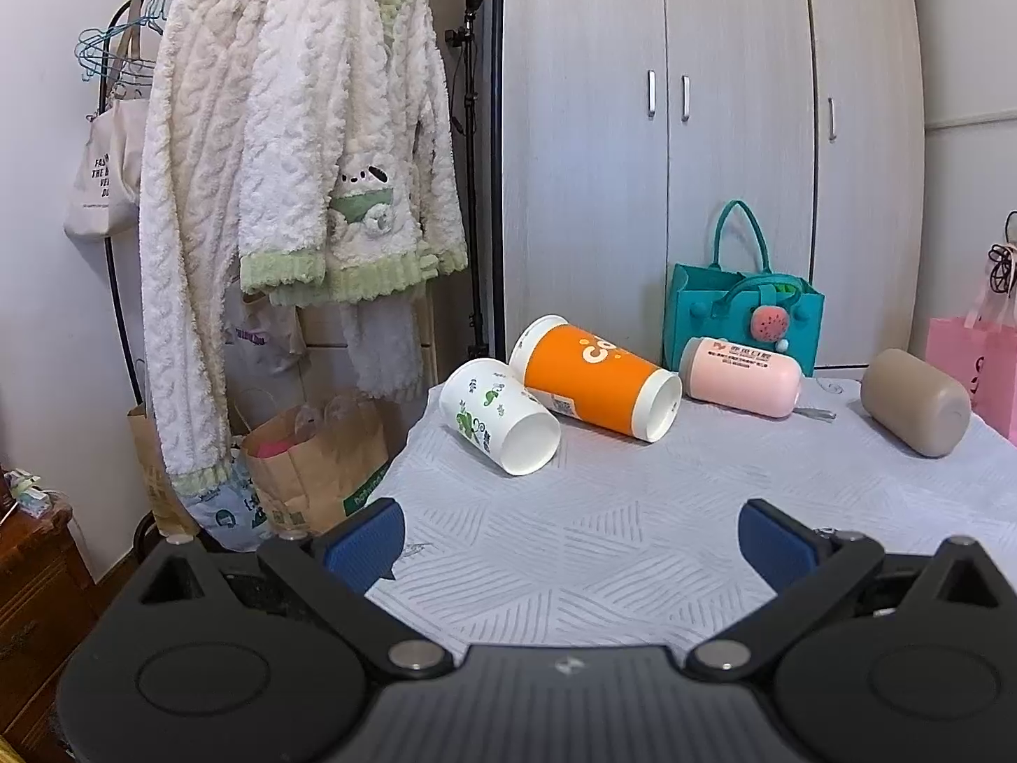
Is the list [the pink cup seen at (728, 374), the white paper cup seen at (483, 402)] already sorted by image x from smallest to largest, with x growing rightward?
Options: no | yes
no
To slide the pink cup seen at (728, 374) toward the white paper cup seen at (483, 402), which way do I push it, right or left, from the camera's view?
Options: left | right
left
